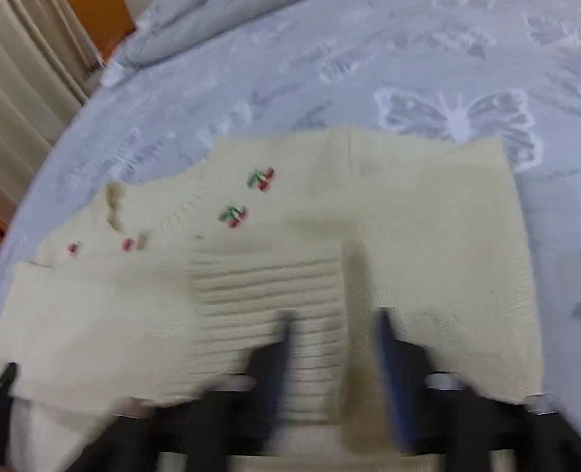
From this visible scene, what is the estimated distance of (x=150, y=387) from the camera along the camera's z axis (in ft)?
0.489

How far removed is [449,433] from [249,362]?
5.8cm

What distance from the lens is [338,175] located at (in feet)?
0.620

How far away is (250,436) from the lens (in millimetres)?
66

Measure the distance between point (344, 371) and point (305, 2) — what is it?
66.2 centimetres

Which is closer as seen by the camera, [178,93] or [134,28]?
[178,93]

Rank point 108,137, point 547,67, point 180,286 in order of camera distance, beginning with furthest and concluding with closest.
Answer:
1. point 108,137
2. point 547,67
3. point 180,286

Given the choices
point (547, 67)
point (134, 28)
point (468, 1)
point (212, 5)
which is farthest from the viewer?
point (134, 28)

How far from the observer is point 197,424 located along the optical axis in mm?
64

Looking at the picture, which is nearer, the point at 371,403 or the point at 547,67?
the point at 371,403

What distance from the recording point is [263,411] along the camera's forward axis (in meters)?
0.072

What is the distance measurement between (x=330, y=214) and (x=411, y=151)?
0.066m

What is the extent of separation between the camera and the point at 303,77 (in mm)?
313

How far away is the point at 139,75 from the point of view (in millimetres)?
663

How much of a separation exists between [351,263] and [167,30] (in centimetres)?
75.5

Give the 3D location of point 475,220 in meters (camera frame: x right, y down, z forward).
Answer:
(0.082, -0.007, 0.132)

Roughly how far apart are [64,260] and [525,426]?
0.367 meters

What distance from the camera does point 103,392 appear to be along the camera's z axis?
0.157 m

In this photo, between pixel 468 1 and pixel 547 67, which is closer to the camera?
pixel 547 67

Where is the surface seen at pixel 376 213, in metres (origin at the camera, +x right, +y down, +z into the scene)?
(0.040, -0.011, 0.153)

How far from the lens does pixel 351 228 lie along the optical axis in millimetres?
154

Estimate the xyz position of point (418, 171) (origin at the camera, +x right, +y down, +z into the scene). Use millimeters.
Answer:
(64, -33, 157)

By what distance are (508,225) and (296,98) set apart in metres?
0.227
